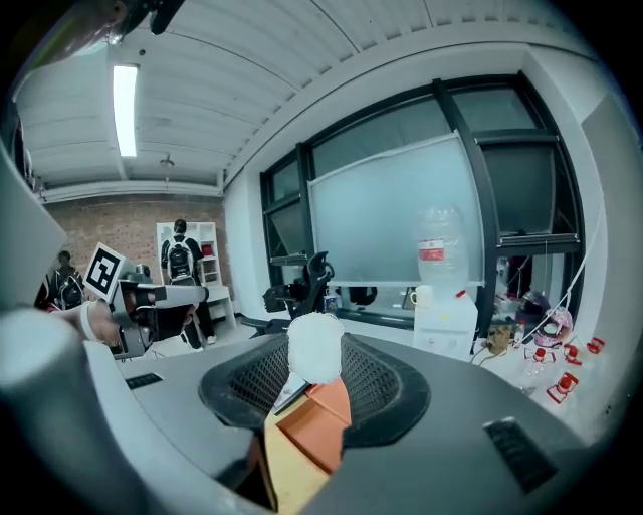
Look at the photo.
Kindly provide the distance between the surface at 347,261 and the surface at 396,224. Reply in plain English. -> Best guess: 0.61 m.
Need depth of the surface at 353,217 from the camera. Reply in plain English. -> 1.48 m.
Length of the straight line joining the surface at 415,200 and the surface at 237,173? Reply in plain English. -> Roughly 2.68 m.
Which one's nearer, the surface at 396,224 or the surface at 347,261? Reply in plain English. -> That would be the surface at 396,224.
